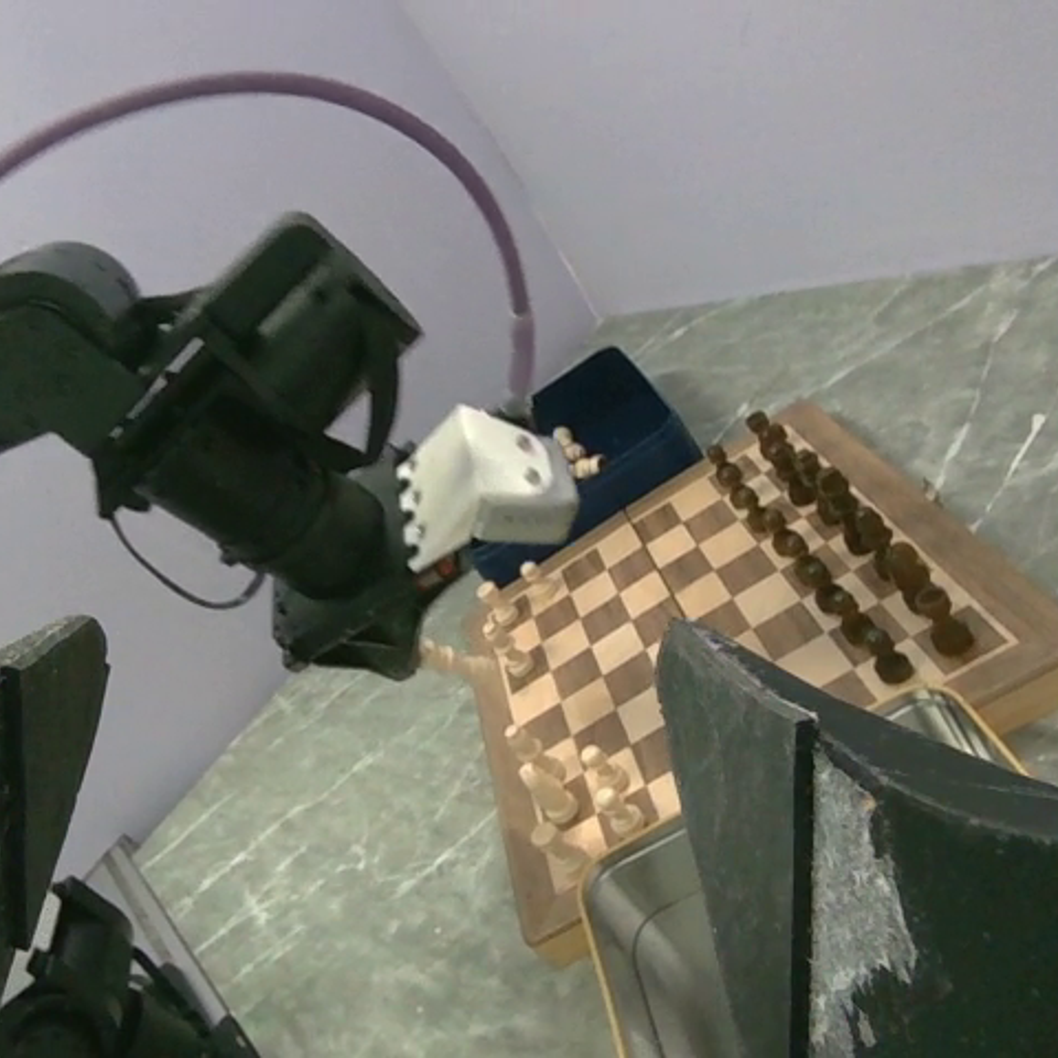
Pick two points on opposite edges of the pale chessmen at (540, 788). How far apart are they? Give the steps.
Physical span ≈ 3.6 cm
Endpoints: (521, 769), (571, 819)
Span in the image = √((571 − 521)² + (819 − 769)²) = 71 px
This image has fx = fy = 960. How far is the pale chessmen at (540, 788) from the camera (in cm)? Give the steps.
Distance from the camera = focal length × physical span ÷ span in the image = 960 × 3.6 ÷ 71 = 48.7 cm
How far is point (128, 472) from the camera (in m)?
0.360
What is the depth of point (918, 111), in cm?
63.7
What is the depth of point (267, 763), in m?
0.781
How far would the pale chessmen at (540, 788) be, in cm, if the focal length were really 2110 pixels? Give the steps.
Distance from the camera = focal length × physical span ÷ span in the image = 2110 × 3.6 ÷ 71 = 107.0 cm
